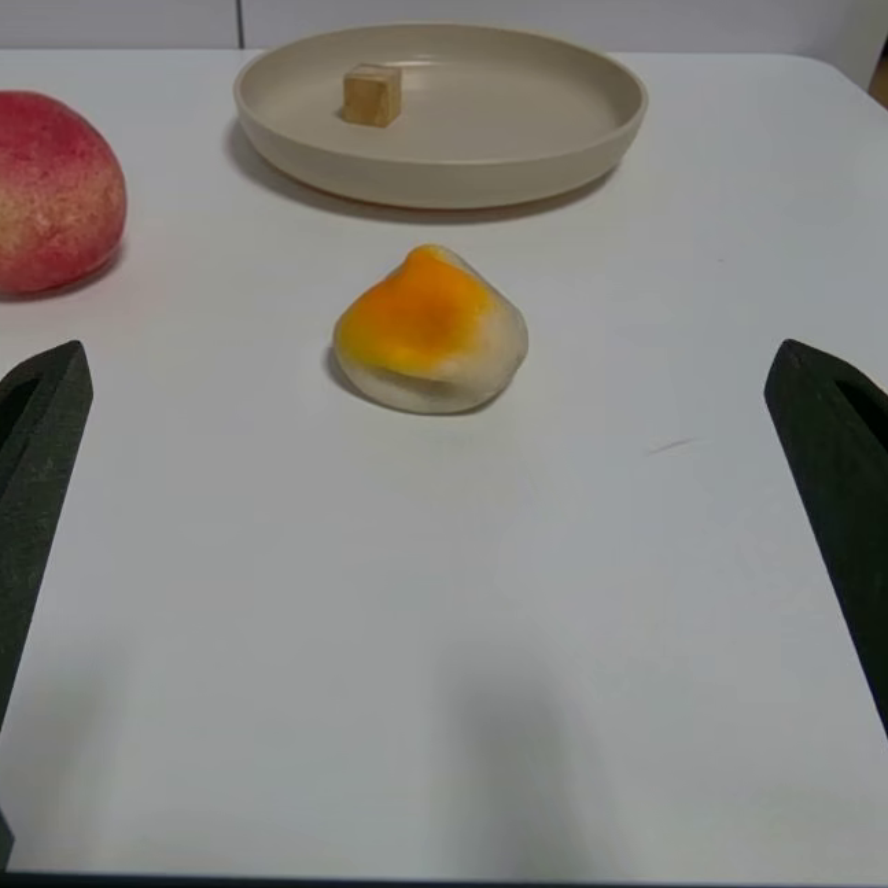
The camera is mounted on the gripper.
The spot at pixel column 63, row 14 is 22mm above the table.
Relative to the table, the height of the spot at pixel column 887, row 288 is 0mm.
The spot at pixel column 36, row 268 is 19mm above the table.
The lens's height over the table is 192mm.
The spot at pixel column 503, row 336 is 28mm above the table.
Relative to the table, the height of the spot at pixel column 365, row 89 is 24mm.
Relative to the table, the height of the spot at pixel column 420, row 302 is 37mm.
